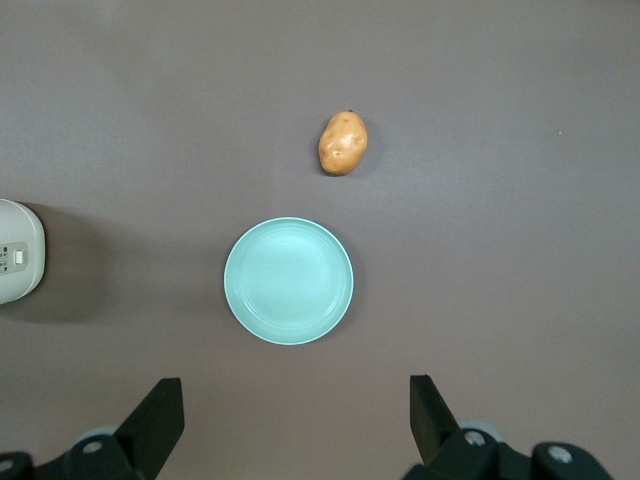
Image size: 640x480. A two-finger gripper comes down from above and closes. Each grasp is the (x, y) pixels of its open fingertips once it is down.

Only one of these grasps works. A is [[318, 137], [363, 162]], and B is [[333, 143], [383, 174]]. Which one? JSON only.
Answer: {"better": "A", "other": "finger_hits_object"}

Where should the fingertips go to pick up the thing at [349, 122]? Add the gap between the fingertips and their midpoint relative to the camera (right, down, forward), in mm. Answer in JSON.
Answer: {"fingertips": [[317, 131], [368, 158]], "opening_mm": 87, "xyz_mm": [28, -142, 573]}

